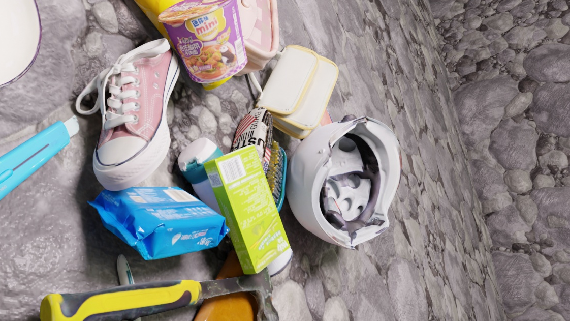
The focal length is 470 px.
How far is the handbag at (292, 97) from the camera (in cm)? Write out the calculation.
Edge pixels: (316, 52), (278, 129)
True span parallel to the image plane ≈ 16.0 cm
Span in the image = √((316 - 278)² + (129 - 52)²) = 86 px
Depth = focal length · true span / span in the image = 470 · 16.0 / 86 = 87.4 cm
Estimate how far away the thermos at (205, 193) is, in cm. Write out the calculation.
Edge pixels: (188, 144), (279, 272)
True span parallel to the image plane ≈ 22.9 cm
Span in the image = √((279 - 188)² + (272 - 144)²) = 157 px
Depth = focal length · true span / span in the image = 470 · 22.9 / 157 = 68.6 cm
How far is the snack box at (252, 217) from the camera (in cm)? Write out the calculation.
Edge pixels: (227, 154), (269, 271)
True span parallel to the image plane ≈ 16.7 cm
Span in the image = √((269 - 227)² + (271 - 154)²) = 124 px
Depth = focal length · true span / span in the image = 470 · 16.7 / 124 = 63.3 cm
